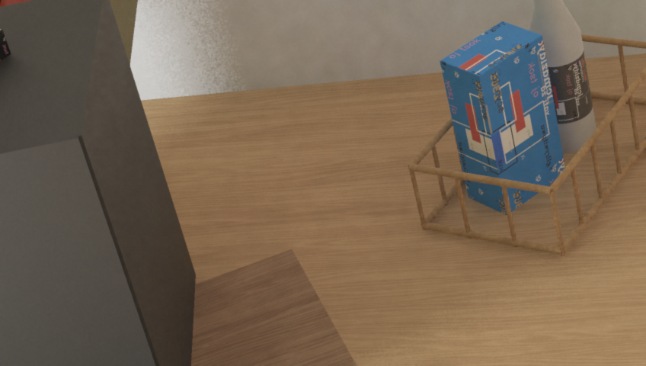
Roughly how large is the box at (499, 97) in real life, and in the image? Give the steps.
True span ≈ 16.6 cm
Opposite edges: (487, 30), (514, 180)
Apparent span = sqrt((514 - 487)^2 + (180 - 30)^2) = 152 px
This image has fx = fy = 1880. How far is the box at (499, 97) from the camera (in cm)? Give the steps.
Distance = focal length * true span / apparent span = 1880 * 16.6 / 152 = 205.3 cm
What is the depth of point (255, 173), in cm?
224.8
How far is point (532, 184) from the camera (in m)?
1.950
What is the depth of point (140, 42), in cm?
240.4
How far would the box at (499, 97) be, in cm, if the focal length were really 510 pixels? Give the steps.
Distance = focal length * true span / apparent span = 510 * 16.6 / 152 = 55.7 cm
